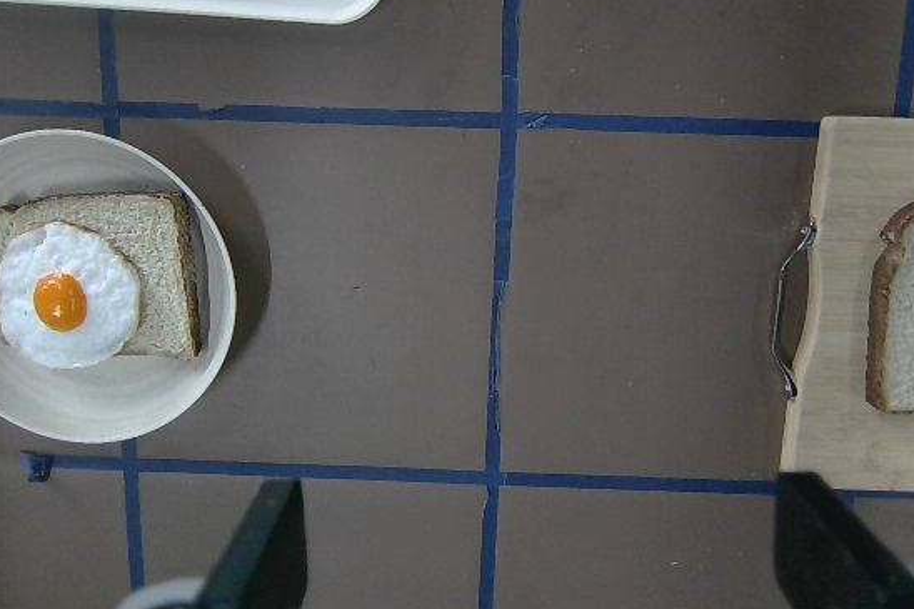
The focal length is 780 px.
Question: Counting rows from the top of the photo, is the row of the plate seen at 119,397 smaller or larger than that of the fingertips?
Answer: smaller

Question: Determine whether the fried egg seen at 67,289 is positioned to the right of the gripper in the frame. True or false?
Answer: false

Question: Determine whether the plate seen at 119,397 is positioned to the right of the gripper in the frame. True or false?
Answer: false

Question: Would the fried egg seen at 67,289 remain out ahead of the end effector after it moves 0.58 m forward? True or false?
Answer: false

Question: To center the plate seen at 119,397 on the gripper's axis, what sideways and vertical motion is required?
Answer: 24.5 cm to the left; 9.9 cm down

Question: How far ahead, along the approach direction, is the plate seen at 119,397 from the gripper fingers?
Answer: 33.3 cm

